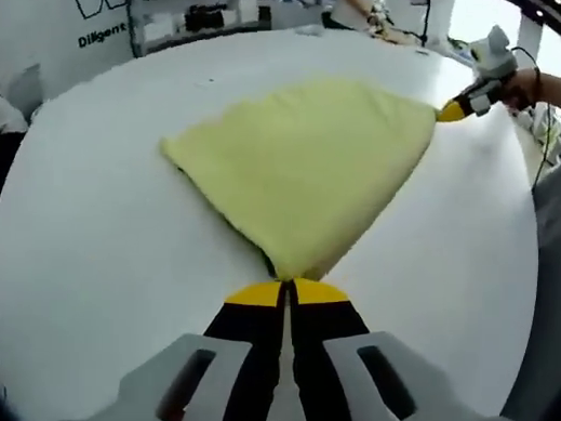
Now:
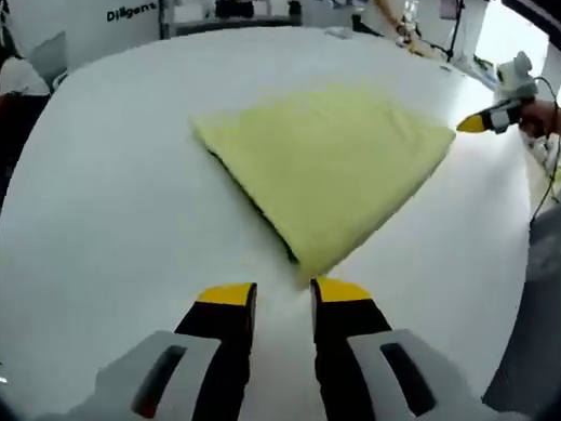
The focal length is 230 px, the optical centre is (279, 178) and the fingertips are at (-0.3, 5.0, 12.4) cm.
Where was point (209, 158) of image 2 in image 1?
[177, 175]
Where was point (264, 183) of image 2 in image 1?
[233, 192]
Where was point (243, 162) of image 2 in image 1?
[211, 174]
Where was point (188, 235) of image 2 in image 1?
[161, 259]
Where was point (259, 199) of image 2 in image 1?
[228, 210]
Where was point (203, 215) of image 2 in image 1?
[175, 236]
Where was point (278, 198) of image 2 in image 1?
[249, 206]
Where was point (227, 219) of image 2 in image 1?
[201, 234]
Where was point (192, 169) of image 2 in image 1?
[163, 188]
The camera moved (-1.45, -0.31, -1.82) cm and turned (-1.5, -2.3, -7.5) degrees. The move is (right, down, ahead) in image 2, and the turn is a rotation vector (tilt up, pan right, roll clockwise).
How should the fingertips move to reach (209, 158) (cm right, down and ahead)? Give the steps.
Same point in image 1: (177, 175)
Lens distortion: too large to triangulate
Depth by eye ≈ 23.1 cm
Right of the camera ≈ -7.3 cm
Down from the camera ≈ -2.1 cm
Offset = (right, down, depth) - fingertips = (-7.3, -2.1, 23.1) - (-0.3, 5.0, 12.4) = (-7.0, -7.1, 10.7) cm
Between the fingers? no
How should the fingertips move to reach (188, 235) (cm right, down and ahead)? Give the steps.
Same point in image 1: (161, 259)
Lens distortion: too large to triangulate
Depth by eye ≈ 16.7 cm
Right of the camera ≈ -7.2 cm
Down from the camera ≈ 4.5 cm
Offset = (right, down, depth) - fingertips = (-7.2, 4.5, 16.7) - (-0.3, 5.0, 12.4) = (-6.9, -0.5, 4.3) cm
Between the fingers? no
